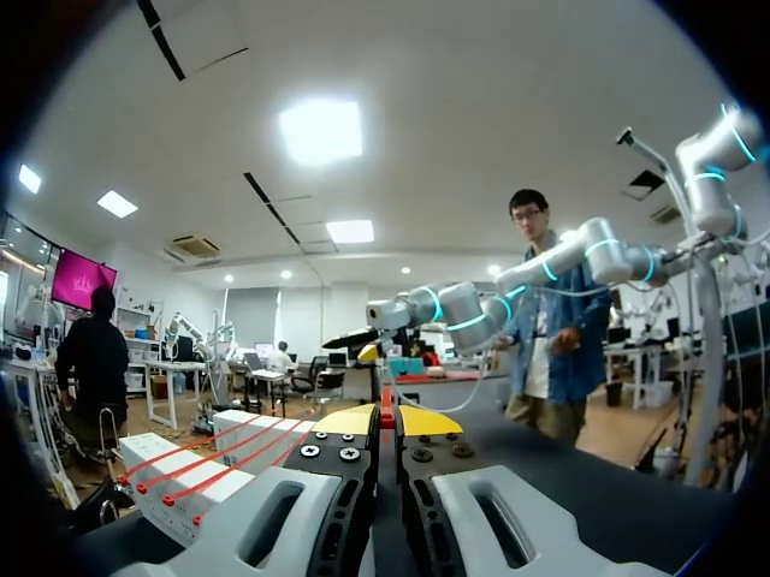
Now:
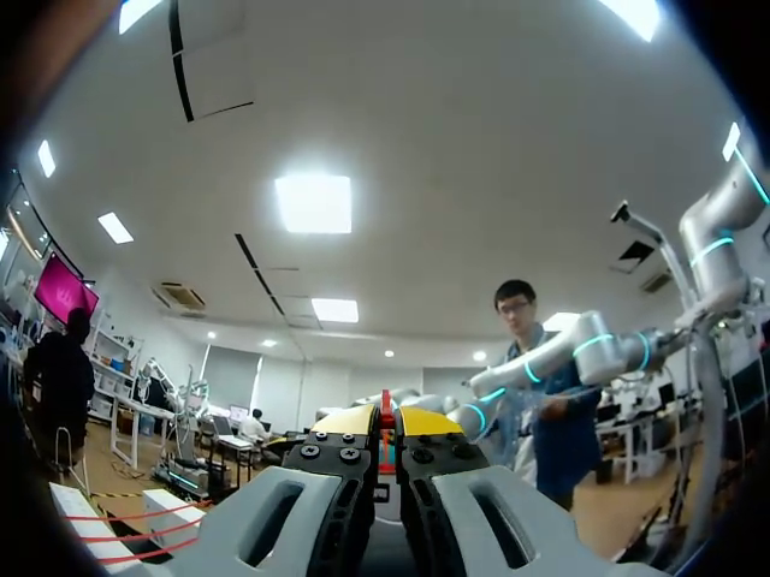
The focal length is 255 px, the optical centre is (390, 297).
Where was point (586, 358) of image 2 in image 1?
[596, 258]
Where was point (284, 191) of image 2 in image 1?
[289, 124]
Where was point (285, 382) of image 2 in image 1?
[306, 310]
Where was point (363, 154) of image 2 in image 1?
[368, 79]
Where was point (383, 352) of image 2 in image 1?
[400, 269]
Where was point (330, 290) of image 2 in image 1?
[344, 212]
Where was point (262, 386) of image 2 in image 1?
[284, 318]
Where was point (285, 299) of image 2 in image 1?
[300, 228]
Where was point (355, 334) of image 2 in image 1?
[371, 253]
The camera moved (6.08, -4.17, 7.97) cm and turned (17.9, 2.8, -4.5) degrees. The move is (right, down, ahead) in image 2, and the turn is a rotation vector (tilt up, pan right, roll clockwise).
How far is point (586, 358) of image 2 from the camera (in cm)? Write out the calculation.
Same point in image 1: (596, 258)
Lens distortion: too large to triangulate
Estimated depth ~ 49.2 cm
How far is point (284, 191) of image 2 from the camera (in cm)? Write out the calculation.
Same point in image 1: (289, 124)
Lens distortion: too large to triangulate
Estimated depth ~ 169.4 cm
